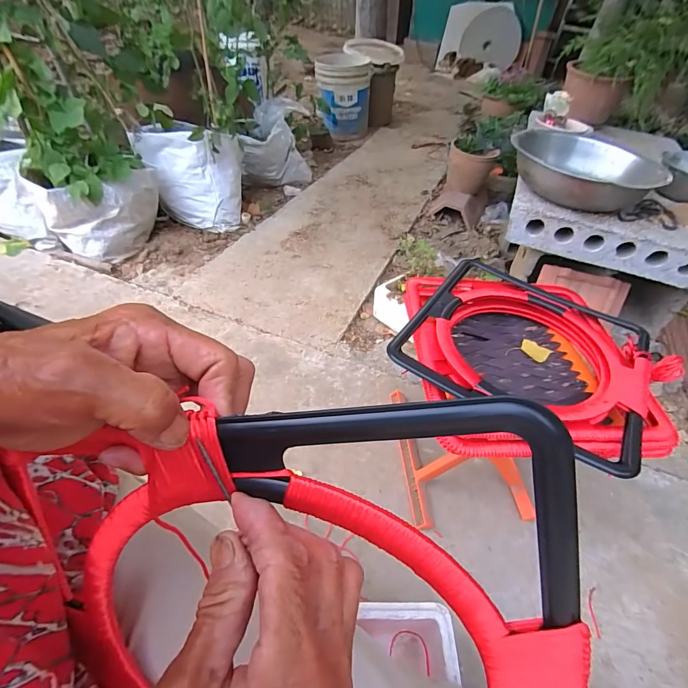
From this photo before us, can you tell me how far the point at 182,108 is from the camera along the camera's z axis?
1738 mm

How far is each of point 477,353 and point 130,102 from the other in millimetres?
1505

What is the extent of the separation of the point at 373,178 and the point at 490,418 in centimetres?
192.2

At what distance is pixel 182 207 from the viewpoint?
145.9 cm

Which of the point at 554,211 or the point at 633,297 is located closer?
the point at 554,211

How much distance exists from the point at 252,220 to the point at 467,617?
157.6cm

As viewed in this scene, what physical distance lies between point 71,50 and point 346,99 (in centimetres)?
133.2

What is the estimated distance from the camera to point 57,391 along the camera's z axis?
0.479 ft

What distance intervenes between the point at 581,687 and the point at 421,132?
271.4 centimetres

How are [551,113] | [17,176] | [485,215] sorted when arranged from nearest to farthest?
[551,113] → [17,176] → [485,215]

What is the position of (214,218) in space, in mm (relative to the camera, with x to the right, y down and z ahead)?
(-476, -465, 1465)

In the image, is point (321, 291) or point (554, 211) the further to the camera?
point (321, 291)

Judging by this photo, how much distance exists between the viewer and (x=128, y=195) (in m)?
1.274

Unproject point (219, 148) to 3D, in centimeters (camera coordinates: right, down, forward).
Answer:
(-43.0, -68.2, 138.2)

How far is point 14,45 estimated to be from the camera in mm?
1147

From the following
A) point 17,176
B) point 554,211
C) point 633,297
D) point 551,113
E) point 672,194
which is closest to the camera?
point 554,211

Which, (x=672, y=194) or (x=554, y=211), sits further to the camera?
(x=672, y=194)

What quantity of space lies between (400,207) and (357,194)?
222 mm

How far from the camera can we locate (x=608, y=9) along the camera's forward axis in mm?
1218

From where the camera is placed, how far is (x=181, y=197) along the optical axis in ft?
4.687

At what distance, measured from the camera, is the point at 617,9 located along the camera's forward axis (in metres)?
1.206

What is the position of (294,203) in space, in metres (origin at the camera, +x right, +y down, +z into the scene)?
(-0.204, -0.598, 1.660)

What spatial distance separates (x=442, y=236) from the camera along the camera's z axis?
5.211 feet
